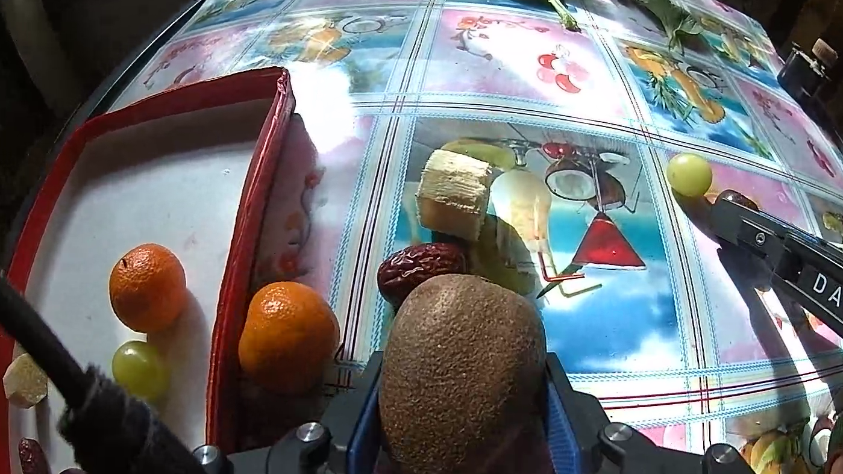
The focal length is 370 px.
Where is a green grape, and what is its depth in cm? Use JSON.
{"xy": [687, 171], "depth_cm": 15.7}
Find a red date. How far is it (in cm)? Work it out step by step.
Location: (416, 264)
Edge pixels: (379, 290), (458, 247)
Span in the image = sqrt((458 - 379)**2 + (290 - 247)**2) = 90 px
True span ~ 3.1 cm
Distance = focal length * true span / span in the image = 370 * 3.1 / 90 = 12.7 cm
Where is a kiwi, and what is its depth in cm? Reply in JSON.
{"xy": [463, 362], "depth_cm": 8.9}
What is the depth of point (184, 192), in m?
0.148
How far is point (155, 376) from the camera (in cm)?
9.6
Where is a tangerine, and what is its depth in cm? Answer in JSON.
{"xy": [289, 337], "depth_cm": 9.7}
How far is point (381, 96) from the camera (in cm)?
18.8
